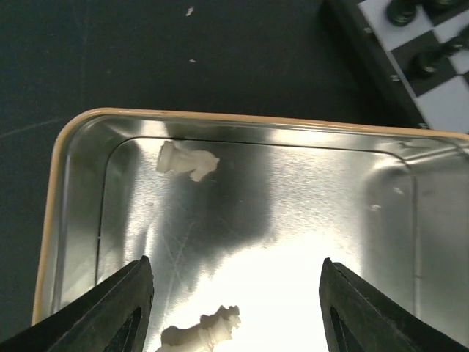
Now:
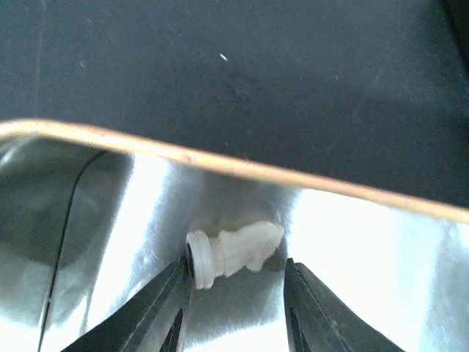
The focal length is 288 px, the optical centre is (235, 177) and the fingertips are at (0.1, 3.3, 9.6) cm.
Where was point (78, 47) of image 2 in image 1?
[105, 61]
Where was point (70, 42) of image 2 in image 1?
[101, 58]
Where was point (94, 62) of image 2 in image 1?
[115, 70]
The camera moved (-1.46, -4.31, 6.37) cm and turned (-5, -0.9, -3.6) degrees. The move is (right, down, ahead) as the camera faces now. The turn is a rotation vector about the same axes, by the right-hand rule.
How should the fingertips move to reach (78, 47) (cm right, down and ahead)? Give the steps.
Same point in image 1: (105, 61)
Lens distortion: small
Without the rotation = (105, 61) rotated by (5, 0.9, 3.6) degrees = (114, 23)
Shift in x = 114 - 78 = 36 px
Pixels from centre = 114 - 235 = -121 px
Depth = (focal length * move right - pixels from centre * move ahead) / shift = (288 * (-1.46) - (-121) * 6.37) / 36 = (-420.48 - (-770.77)) / 36 = 350.29 / 36 = 9.7 cm
Right of the camera = (x - centre x) * depth / focal length = (78 - 235) * 9.7 / 288 = -5.3 cm
Down from the camera = (y - centre y) * depth / focal length = (47 - 177) * 9.7 / 288 = -4.4 cm
From the fingertips = (right, down, depth) - fingertips = (-5.3, -4.4, 9.7) - (0.1, 3.3, 9.6) = (-5.4, -7.7, 0.1) cm
Between the fingers? no
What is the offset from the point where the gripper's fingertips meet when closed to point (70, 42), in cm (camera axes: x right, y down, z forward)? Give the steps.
Same point in image 1: (101, 58)
Lens distortion: small
Without the rotation = (101, 58) rotated by (5, 0.9, 3.6) degrees = (110, 20)
Shift in x = 110 - 70 = 40 px
Pixels from centre = 110 - 235 = -125 px
Depth = (focal length * move right - pixels from centre * move ahead) / shift = (288 * (-1.46) - (-125) * 6.37) / 40 = (-420.48 - (-796.25)) / 40 = 375.77 / 40 = 9.4 cm
Right of the camera = (x - centre x) * depth / focal length = (70 - 235) * 9.4 / 288 = -5.4 cm
Down from the camera = (y - centre y) * depth / focal length = (42 - 177) * 9.4 / 288 = -4.4 cm
From the fingertips = (right, down, depth) - fingertips = (-5.4, -4.4, 9.4) - (0.1, 3.3, 9.6) = (-5.5, -7.7, -0.2) cm
Between the fingers? no
